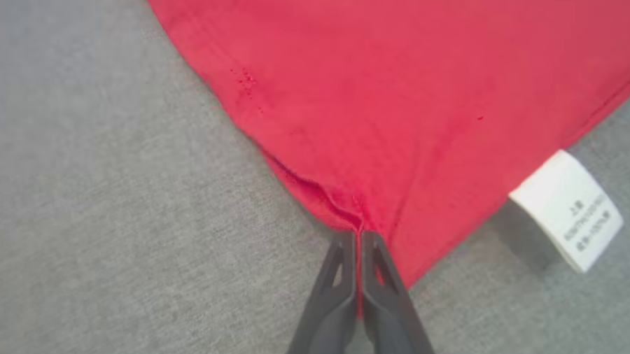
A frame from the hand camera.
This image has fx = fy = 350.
The depth of the white care label near (567, 210) is 10 cm.
Side to side, the width of the white care label near (567, 210) is about 3 cm.
